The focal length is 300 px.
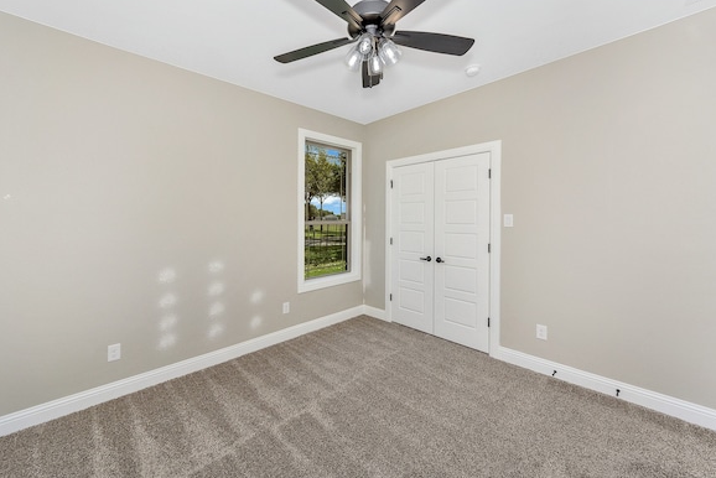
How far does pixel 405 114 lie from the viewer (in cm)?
368

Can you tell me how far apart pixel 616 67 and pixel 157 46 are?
3539 mm

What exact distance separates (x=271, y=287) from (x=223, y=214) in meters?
0.94

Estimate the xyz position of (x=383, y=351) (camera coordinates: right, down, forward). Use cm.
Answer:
(25, 116, 312)

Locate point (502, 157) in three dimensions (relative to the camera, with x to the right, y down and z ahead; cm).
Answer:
(139, -80, 293)

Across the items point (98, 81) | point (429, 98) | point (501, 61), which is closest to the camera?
point (98, 81)

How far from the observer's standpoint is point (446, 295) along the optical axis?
3404mm

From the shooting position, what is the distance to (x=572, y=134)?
8.31ft

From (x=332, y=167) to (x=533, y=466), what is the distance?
346 cm

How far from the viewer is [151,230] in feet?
7.87

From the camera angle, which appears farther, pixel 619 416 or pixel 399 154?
pixel 399 154

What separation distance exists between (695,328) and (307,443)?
8.80 feet

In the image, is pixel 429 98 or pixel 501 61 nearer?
pixel 501 61

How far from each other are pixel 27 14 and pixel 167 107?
0.89m

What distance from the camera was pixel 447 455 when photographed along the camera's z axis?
180 cm

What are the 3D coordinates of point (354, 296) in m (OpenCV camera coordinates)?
(-0.06, 0.80, 4.17)

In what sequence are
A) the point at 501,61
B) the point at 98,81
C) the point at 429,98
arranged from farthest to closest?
the point at 429,98 > the point at 501,61 > the point at 98,81

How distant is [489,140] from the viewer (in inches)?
118

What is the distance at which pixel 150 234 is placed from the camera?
239 centimetres

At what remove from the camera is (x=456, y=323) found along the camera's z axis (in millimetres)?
3329

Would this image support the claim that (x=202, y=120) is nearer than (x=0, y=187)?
No

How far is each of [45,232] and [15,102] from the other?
86 centimetres

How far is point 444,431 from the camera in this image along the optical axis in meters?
1.99
